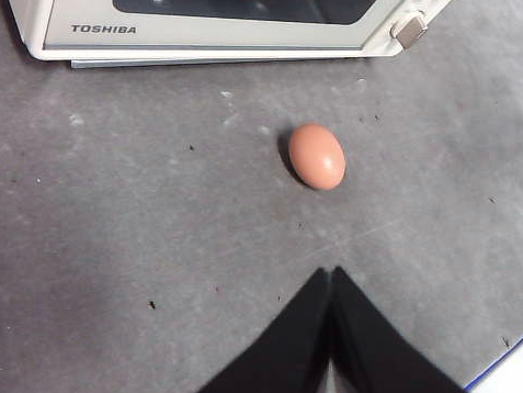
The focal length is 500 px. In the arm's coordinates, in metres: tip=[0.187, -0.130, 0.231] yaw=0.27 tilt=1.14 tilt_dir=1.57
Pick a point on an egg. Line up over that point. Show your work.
Egg: at (317, 157)
Spot straight below the gripper: below the image
Offset right in the image ≈ 0.085 m
Offset up in the image ≈ 0.208 m
Image right, in the arm's axes = (cos(yaw), sin(yaw)) = (cos(0.27), sin(0.27)) = (0.964, 0.267)
Image up, in the arm's axes = (-sin(yaw), cos(yaw)) = (-0.267, 0.964)
Move = offset right · image right + offset up · image up = 0.085 · (0.964, 0.267) + 0.208 · (-0.267, 0.964) = (0.026, 0.223) m
Goal = tip + move = (0.187, -0.130) + (0.026, 0.223) = (0.213, 0.093) m
Length of the move = √(0.026² + 0.223²) = 0.225 m
Lined up to begin with (within 0.02 m)? 0.225 ≥ 0.02, so no
